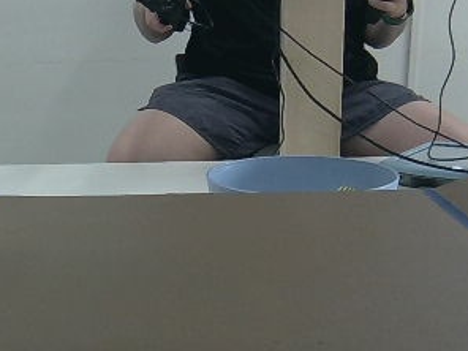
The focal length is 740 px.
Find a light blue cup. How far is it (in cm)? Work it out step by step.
Pixel: (274, 173)
Edge pixels: (207, 176), (394, 170)
Span in the image = sqrt((394 - 207)**2 + (176 - 170)**2) = 187 px
True span ~ 19.6 cm
Depth = focal length * true span / span in the image = 740 * 19.6 / 187 = 77.6 cm
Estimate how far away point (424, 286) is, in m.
0.43
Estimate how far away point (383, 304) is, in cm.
41.1
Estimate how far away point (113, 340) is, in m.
0.38
